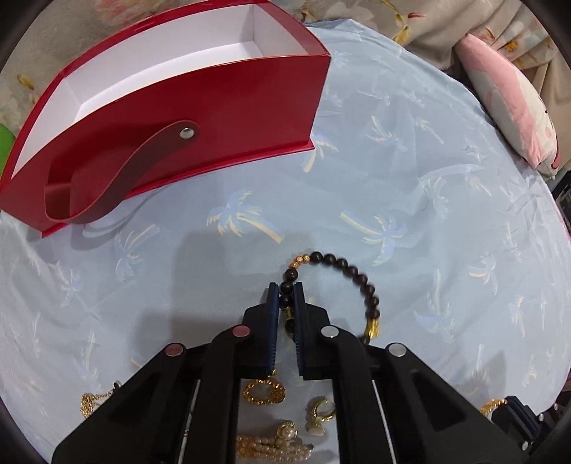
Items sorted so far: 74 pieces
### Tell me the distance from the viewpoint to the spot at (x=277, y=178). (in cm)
17 centimetres.

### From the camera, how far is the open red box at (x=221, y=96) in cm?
11 centimetres.

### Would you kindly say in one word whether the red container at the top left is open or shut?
Open

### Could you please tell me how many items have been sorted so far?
74 pieces

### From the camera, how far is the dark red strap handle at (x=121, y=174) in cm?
11 centimetres.

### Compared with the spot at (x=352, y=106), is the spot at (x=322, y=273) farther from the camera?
No.

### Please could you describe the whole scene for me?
A red box with a white interior sits on a pale blue cloth patterned with palm trees. Beaded and gold-coloured jewellery lies on the cloth, with a black gripper reaching in from the bottom. Patterned fabric and a pink and cream cushion can be seen in the background.

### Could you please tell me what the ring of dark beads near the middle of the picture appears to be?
It appears to be a beaded bracelet with black and gold-coloured beads.

